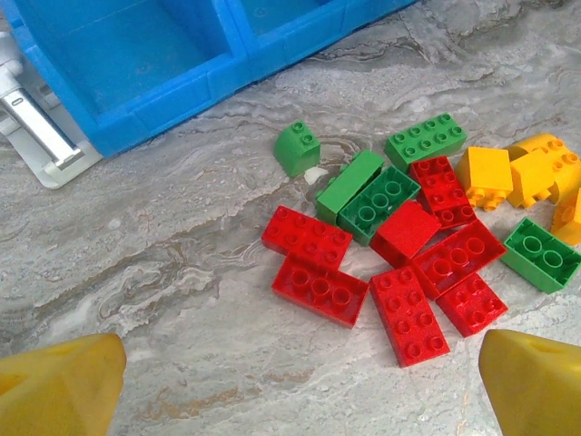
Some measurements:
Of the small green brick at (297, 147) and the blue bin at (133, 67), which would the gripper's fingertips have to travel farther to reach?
blue bin
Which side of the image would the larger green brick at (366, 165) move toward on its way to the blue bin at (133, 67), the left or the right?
left
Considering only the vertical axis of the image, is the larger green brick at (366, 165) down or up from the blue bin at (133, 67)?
down
